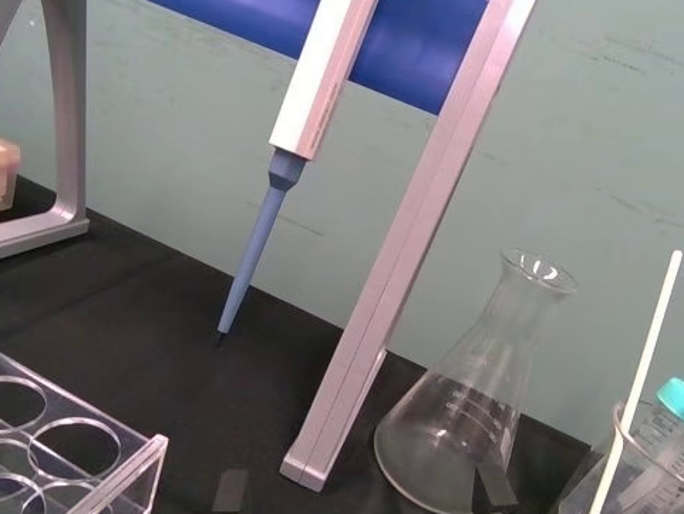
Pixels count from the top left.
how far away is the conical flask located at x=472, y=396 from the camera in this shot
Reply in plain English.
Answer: The conical flask located at x=472, y=396 sits 296 millimeters from the camera.
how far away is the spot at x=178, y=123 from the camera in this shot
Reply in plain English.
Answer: The spot at x=178, y=123 sits 763 millimeters from the camera.
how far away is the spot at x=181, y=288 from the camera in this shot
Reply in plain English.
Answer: The spot at x=181, y=288 sits 449 millimeters from the camera.
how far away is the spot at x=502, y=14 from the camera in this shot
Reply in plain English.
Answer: The spot at x=502, y=14 sits 275 millimeters from the camera.
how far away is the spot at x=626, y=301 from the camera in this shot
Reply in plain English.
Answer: The spot at x=626, y=301 sits 644 millimeters from the camera.
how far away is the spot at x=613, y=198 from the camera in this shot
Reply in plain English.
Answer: The spot at x=613, y=198 sits 619 millimeters from the camera.
